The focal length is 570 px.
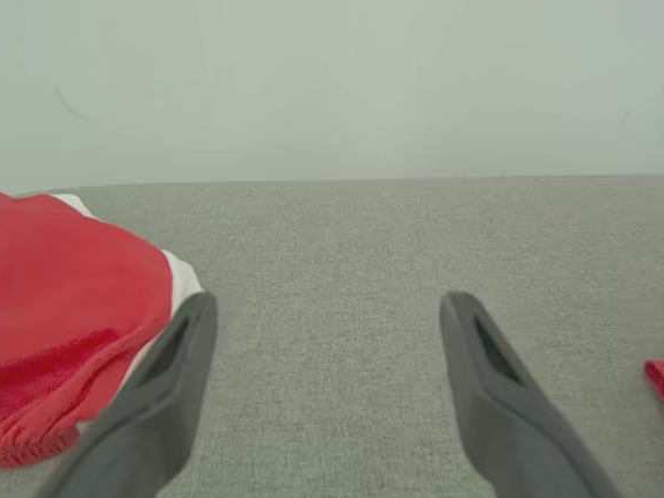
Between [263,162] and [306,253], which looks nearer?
[306,253]

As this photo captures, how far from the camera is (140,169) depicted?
58.3 centimetres

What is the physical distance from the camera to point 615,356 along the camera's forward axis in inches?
9.19

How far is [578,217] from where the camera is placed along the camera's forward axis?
13.43 inches

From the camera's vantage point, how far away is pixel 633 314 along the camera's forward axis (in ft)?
0.842

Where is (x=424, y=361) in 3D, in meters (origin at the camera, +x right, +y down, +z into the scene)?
(0.038, 0.047, 0.234)

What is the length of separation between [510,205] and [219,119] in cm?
31.5

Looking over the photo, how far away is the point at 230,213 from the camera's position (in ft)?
1.203

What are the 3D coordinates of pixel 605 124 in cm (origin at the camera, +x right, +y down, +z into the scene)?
(27.0, -12.3, 56.2)

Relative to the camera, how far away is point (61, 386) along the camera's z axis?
0.197 m

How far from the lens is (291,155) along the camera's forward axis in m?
0.575

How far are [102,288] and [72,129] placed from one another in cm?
38.9

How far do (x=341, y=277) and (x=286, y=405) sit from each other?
0.088 m

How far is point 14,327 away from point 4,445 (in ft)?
0.157

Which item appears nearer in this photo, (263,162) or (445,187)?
(445,187)

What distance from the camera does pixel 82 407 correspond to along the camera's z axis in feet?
0.637

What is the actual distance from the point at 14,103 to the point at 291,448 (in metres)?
0.509

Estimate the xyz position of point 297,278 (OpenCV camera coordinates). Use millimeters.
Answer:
(-18, 15, 291)

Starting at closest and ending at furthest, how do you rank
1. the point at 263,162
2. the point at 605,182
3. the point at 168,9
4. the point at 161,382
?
the point at 161,382 < the point at 605,182 < the point at 168,9 < the point at 263,162

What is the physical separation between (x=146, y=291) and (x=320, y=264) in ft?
0.321

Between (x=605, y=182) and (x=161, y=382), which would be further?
(x=605, y=182)

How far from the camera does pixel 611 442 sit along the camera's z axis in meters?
0.198

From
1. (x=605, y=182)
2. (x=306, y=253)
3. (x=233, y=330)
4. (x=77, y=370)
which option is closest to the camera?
(x=77, y=370)
